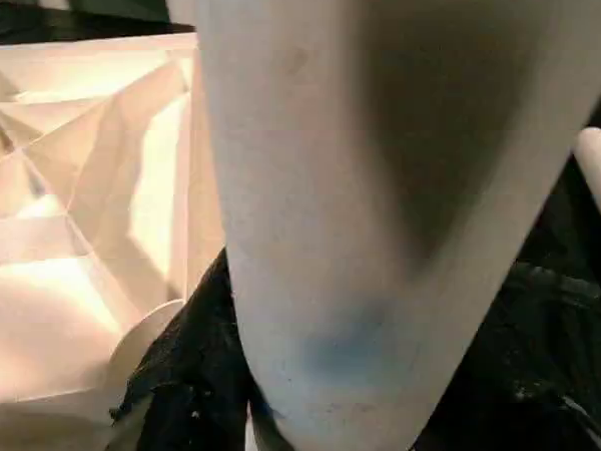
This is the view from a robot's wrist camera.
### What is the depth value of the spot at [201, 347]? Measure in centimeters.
I'd estimate 7 centimetres.

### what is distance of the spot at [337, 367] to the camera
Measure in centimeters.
Close to 6 centimetres.

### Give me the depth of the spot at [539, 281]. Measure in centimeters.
It's roughly 21 centimetres from the lens.

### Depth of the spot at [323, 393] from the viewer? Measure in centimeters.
About 7 centimetres.

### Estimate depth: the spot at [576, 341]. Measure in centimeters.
Approximately 18 centimetres.

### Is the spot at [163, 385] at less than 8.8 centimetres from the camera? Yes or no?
yes

